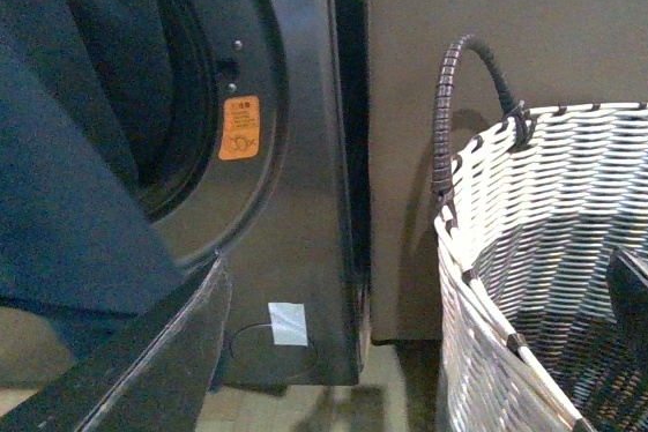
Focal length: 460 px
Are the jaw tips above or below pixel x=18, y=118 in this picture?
Below
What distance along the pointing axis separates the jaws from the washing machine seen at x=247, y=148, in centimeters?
About 30.0 cm
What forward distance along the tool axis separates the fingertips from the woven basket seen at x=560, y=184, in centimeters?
About 28.4 cm
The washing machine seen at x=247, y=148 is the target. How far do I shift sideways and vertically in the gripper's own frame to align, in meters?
0.123 m to the left; 0.135 m down
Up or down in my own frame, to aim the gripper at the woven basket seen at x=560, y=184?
Down
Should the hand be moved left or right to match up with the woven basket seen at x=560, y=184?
Right
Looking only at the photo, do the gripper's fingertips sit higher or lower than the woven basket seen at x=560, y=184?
Lower
